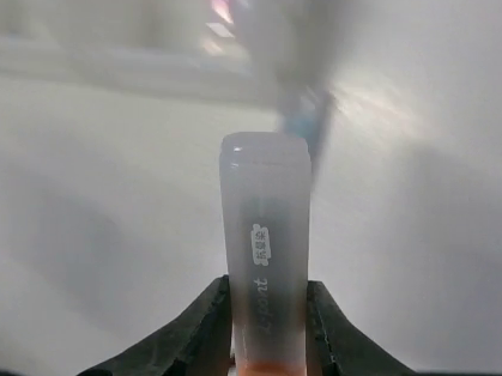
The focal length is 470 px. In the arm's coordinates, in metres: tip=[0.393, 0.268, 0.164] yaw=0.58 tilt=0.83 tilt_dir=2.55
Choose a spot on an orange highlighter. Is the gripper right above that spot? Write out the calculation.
Orange highlighter: pixel (266, 214)
Where the gripper would land: (268, 290)
Gap right in the image ≈ 0.010 m
Gap up in the image ≈ 0.026 m
Image right, in the arm's axes = (cos(yaw), sin(yaw)) = (cos(0.58), sin(0.58)) = (0.836, 0.548)
Image up, in the arm's axes = (-sin(yaw), cos(yaw)) = (-0.548, 0.836)
Move = gap right · image right + gap up · image up = 0.010 · (0.836, 0.548) + 0.026 · (-0.548, 0.836) = (-0.006, 0.027) m
Goal = tip + move = (0.393, 0.268) + (-0.006, 0.027) = (0.387, 0.295) m
Length of the move = √((-0.006)² + 0.027²) = 0.028 m
Lined up (within 0.02 m)? 0.028 ≥ 0.02, so no
